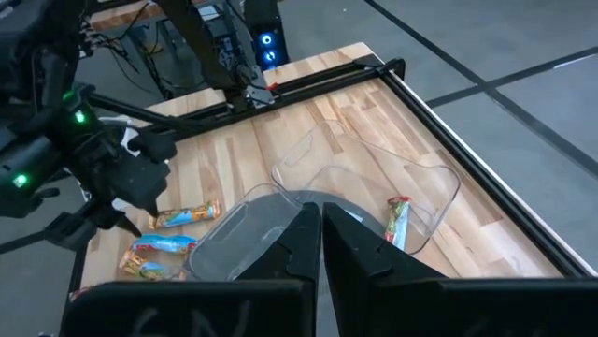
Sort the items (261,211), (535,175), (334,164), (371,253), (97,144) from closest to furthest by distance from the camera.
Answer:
1. (371,253)
2. (97,144)
3. (261,211)
4. (334,164)
5. (535,175)

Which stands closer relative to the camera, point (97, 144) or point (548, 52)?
point (97, 144)

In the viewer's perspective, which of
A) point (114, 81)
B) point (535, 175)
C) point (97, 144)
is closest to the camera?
point (97, 144)

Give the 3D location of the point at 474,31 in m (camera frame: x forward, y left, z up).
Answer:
(2.445, -1.429, 1.093)

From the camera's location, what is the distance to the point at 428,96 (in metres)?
2.01

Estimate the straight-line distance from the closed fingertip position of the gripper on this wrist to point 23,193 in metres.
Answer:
0.31

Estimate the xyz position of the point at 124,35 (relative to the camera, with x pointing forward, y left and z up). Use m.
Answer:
(1.504, 0.861, 0.654)

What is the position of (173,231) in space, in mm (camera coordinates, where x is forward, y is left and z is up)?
(574, 235, -122)

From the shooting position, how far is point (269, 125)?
73.2 cm

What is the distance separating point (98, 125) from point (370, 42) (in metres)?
2.60

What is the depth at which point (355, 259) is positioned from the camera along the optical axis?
0.07 metres

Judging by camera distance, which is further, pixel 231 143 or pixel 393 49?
pixel 393 49

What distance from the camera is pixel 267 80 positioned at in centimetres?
84.6

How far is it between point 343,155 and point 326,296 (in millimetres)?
287

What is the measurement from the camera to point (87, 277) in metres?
0.54

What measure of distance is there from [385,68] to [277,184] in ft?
1.38

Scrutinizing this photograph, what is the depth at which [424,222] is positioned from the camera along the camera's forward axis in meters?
0.51

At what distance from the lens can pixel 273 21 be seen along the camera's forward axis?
197.9cm

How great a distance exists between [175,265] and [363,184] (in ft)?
1.20

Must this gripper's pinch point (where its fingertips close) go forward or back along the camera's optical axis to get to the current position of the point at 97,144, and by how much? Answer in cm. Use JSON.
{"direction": "forward", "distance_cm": 22.8}

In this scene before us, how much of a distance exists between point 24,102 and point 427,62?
8.025ft

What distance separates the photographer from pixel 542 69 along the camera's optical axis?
201.4 cm

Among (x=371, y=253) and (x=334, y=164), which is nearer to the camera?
(x=371, y=253)

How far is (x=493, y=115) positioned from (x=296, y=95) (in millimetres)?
1571

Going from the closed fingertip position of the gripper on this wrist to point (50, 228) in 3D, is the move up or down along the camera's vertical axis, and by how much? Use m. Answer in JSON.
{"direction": "down", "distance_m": 0.052}

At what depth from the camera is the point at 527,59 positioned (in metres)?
2.10

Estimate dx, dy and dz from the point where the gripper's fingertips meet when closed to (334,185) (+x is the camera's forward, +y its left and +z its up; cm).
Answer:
(47.9, -5.9, -1.8)
